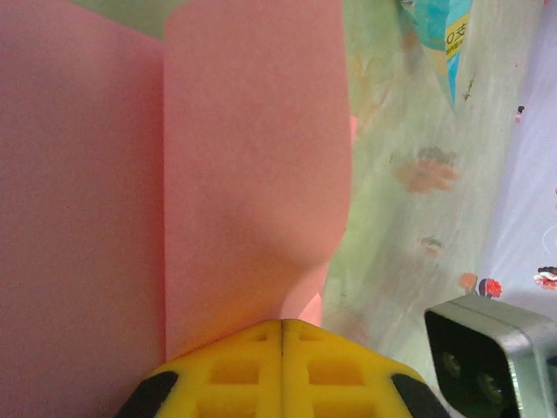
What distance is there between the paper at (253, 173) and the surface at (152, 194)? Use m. 0.022
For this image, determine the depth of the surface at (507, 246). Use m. 0.560
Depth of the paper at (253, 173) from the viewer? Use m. 0.073
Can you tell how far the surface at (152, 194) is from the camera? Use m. 0.060
